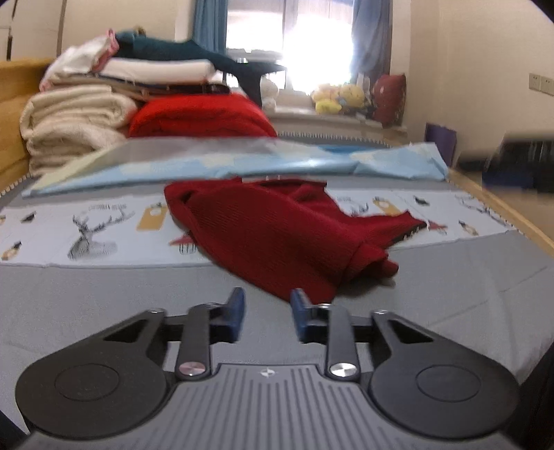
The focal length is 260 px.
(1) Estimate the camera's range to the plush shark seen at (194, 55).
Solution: Around 0.879 m.
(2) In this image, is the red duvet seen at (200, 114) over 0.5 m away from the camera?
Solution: Yes.
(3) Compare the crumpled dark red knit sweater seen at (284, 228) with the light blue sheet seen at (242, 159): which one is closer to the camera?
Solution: The crumpled dark red knit sweater.
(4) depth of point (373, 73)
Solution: Around 1.646 m.
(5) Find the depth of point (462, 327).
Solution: Around 0.303 m.
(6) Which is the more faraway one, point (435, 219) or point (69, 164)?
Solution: Point (69, 164).
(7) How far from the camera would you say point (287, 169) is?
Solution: Around 0.825 m.
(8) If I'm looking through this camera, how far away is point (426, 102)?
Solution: Around 1.322 m.
